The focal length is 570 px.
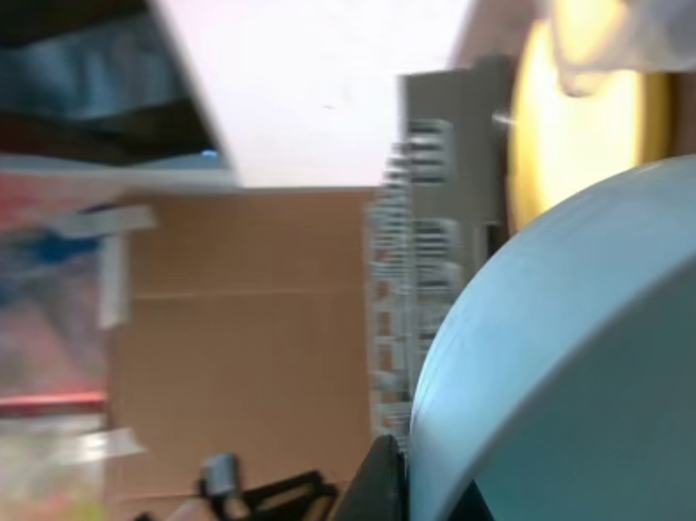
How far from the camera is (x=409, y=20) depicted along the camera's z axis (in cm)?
67.4

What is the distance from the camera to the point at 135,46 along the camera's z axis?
1093mm

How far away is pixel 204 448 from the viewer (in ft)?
3.692

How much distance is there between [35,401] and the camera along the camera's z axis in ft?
3.752

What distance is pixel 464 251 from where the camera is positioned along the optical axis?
503 millimetres

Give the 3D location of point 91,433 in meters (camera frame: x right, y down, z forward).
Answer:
(-0.492, 0.336, 1.139)

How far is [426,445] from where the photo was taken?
0.256 ft

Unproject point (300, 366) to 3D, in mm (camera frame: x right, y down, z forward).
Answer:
(-90, 213, 1139)

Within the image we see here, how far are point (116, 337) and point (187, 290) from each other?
6.47 inches

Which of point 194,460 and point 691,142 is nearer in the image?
point 691,142

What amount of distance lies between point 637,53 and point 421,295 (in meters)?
0.369

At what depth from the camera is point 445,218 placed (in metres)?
0.509

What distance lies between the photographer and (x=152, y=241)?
3.889ft

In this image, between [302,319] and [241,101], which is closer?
[241,101]

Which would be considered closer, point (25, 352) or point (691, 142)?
point (691, 142)

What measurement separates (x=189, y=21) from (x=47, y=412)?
0.829m

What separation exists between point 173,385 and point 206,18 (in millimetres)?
722

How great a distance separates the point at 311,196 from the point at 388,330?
35.7 cm

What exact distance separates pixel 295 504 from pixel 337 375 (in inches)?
22.93

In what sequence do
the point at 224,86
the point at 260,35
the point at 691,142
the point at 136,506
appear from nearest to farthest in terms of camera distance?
the point at 691,142, the point at 260,35, the point at 224,86, the point at 136,506

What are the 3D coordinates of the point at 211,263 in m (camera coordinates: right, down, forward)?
(-0.269, 0.008, 1.173)

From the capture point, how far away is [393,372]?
3.139 ft

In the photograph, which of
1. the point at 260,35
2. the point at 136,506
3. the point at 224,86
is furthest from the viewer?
the point at 136,506
